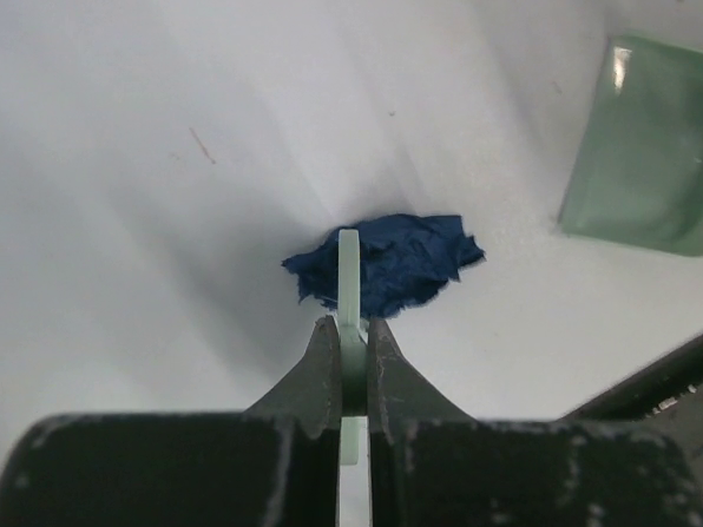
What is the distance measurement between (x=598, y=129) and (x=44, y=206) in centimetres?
36.8

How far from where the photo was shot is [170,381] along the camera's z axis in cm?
31.9

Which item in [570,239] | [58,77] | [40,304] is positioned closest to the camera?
[58,77]

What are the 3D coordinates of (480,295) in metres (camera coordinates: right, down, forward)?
(0.094, 0.023, 0.338)

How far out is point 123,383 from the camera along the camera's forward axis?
314 millimetres

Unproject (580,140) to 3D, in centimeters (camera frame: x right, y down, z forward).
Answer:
(16.2, -8.7, 32.4)

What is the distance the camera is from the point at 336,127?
0.298 m

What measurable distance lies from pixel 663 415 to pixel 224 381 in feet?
1.172

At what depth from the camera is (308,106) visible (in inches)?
11.51

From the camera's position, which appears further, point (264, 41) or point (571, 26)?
point (571, 26)

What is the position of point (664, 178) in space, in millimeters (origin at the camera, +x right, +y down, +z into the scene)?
(233, -63, 339)

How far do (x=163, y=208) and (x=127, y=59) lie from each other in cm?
8.8

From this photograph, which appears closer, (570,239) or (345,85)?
(345,85)

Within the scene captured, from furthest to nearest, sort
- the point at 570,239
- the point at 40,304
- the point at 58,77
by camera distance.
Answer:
the point at 570,239 > the point at 40,304 > the point at 58,77

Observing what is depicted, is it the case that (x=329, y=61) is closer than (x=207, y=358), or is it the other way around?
(x=329, y=61)

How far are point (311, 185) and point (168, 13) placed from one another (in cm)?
12.8

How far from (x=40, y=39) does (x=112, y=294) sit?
0.497ft

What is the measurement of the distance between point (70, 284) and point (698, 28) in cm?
45.6

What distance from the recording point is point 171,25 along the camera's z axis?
27.2 cm

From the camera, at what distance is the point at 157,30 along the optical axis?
0.890 feet

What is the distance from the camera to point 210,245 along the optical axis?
30.2 centimetres

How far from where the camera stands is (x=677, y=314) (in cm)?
36.7

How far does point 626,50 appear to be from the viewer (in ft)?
1.030
